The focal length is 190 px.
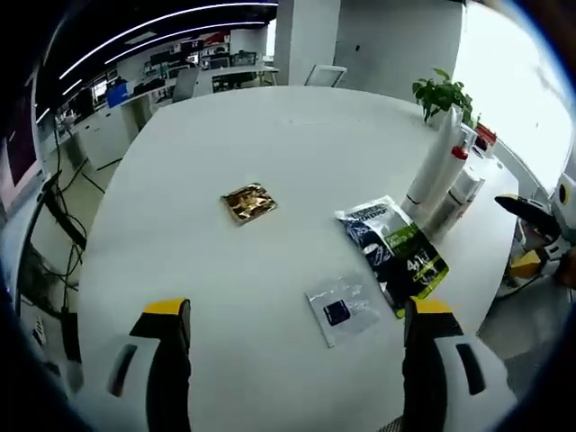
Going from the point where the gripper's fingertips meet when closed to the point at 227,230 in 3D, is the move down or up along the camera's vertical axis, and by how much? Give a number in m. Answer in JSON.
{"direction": "up", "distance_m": 0.031}

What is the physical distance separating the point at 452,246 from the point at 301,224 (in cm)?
25.6

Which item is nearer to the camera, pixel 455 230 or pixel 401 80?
pixel 455 230

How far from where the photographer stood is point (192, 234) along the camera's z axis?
0.729ft

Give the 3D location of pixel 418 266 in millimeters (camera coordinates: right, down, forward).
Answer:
(165, 67, 202)

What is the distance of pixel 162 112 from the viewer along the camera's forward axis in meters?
0.601

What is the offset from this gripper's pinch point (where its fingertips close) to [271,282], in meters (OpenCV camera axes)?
(-0.020, 0.020, 0.067)

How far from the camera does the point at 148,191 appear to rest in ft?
0.890

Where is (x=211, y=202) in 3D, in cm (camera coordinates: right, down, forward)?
(-12.0, -1.9, 26.2)

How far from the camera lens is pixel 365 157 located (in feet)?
1.226

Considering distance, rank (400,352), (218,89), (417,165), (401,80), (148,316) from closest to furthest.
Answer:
(148,316), (400,352), (417,165), (401,80), (218,89)

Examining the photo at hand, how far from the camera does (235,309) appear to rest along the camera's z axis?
0.168 m

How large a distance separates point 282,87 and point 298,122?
1.756 feet

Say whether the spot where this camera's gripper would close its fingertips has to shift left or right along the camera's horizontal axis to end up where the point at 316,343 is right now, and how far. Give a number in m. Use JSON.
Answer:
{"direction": "right", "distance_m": 0.025}

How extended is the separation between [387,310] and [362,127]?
0.504 meters

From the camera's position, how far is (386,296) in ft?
0.592

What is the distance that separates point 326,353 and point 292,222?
0.529 ft

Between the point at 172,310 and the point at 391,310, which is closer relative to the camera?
the point at 172,310

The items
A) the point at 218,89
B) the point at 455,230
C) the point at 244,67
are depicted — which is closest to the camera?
the point at 455,230

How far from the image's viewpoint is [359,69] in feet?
7.764

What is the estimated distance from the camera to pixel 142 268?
0.180 meters

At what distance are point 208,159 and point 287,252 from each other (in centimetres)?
24.9

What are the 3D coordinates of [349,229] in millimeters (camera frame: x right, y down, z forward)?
(73, 19, 237)

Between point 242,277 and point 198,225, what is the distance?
0.324 feet

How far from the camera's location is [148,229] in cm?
22.0

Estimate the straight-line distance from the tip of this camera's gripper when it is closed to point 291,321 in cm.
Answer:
6.6

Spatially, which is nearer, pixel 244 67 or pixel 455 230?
pixel 455 230
